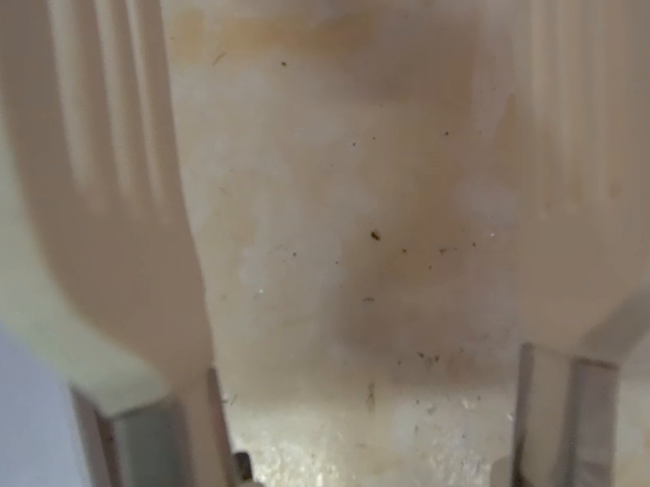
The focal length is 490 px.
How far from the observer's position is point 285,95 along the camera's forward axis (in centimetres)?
12.3

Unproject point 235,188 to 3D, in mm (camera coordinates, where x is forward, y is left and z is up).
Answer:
(127, 21, 14)

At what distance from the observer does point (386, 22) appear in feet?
0.388

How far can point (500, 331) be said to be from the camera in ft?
0.418

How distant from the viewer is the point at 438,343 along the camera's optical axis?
5.08 inches

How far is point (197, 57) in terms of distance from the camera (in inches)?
4.83

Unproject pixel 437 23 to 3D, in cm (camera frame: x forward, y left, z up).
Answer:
(11.7, -2.9, 5.3)

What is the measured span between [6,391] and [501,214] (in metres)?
0.130

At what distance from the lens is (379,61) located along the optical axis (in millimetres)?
120

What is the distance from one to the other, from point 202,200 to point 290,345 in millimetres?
42

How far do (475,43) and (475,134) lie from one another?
22 millimetres

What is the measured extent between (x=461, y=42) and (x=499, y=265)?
0.055m

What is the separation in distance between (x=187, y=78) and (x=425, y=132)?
61mm

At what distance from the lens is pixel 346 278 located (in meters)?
0.128

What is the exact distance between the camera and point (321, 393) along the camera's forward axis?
0.133 meters

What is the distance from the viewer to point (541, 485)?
60mm

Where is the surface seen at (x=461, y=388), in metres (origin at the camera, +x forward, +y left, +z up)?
(0.130, -0.037, -0.036)

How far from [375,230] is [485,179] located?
31mm
